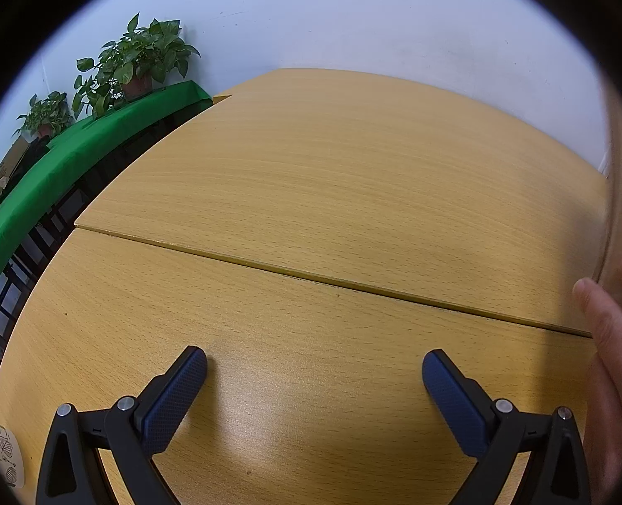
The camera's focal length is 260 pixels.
Answer this for the image: the spot at pixel x=428, y=188 closer to the camera than the spot at pixel x=331, y=481? Write 1 for yes and 0 for no.
0
Going by depth from the camera, is the spot at pixel x=396, y=316 the nearer one relative to the spot at pixel x=162, y=393? Write 1 for yes and 0 for no.
0
Please tell me the depth of the spot at pixel x=450, y=372 as seen from the camera. Tell me briefly.
About 3.2 in from the camera.
Let me check the distance from the spot at pixel x=396, y=316 to the spot at pixel x=162, y=393. Tell me briefly.
approx 4.7 in
